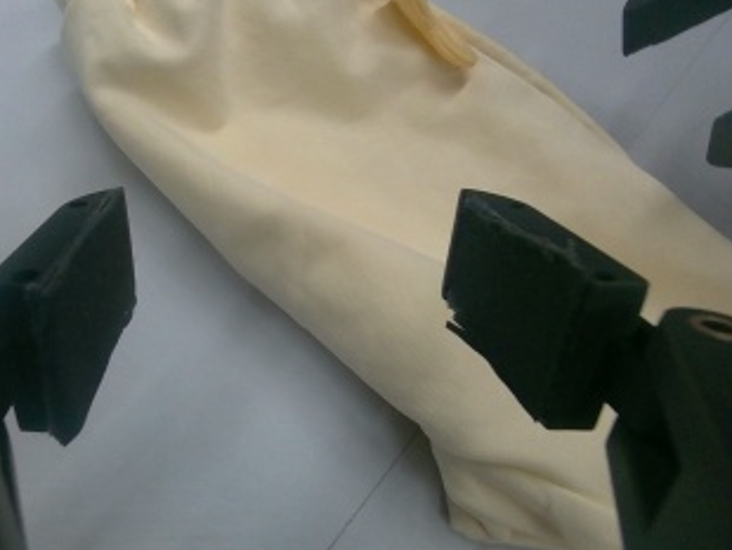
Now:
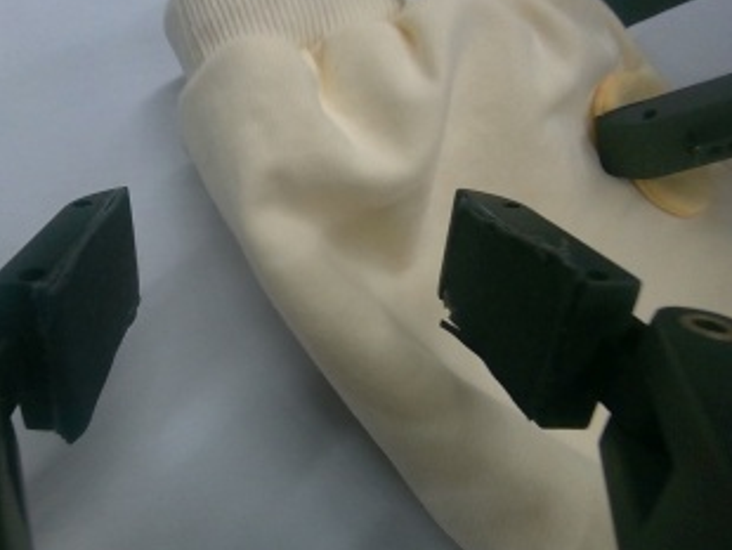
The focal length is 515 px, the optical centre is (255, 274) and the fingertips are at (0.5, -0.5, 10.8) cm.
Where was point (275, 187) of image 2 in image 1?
[105, 73]
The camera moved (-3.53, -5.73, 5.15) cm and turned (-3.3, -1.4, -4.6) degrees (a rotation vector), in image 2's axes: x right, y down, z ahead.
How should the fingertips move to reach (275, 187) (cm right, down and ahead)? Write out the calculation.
Same point in image 1: (105, 73)
Lens distortion: small
Without the rotation = (105, 73) rotated by (3.3, 1.4, 4.6) degrees = (133, 28)
Shift in y = 28 - 187 = -159 px
Pixels from centre = 28 - 274 = -246 px
Depth = (focal length * move down - pixels from centre * move ahead) / shift = (515 * (-5.73) - (-246) * 5.15) / (-159) = (-2950.95 - (-1266.9)) / (-159) = -1684.05 / (-159) = 10.6 cm
Right of the camera = (x - centre x) * depth / focal length = (275 - 255) * 10.6 / 515 = 0.4 cm
Down from the camera = (y - centre y) * depth / focal length = (187 - 274) * 10.6 / 515 = -1.8 cm
From the fingertips = (right, down, depth) - fingertips = (0.4, -1.8, 10.6) - (0.5, -0.5, 10.8) = (-0.1, -1.3, -0.2) cm
Would the fingertips close on that exact spot? maybe
